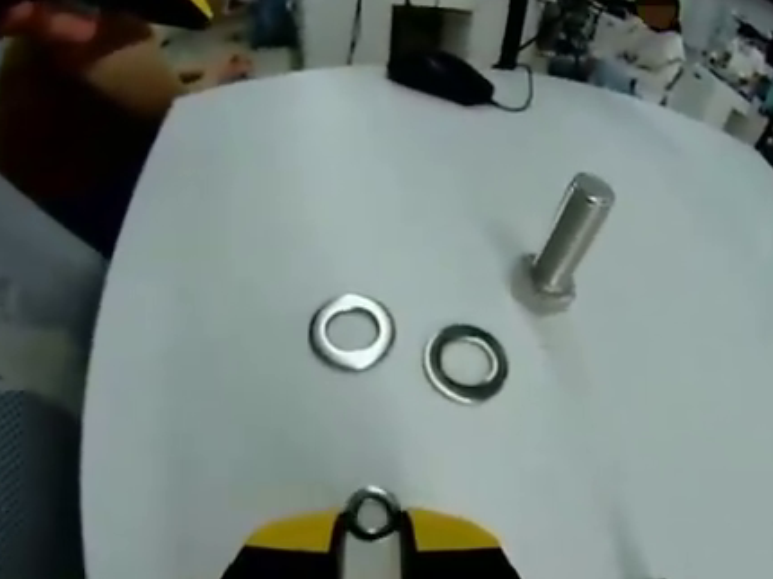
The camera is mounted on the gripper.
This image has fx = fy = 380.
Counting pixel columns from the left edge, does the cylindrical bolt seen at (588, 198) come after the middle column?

yes

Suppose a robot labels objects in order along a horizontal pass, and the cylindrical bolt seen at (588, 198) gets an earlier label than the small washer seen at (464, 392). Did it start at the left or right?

right

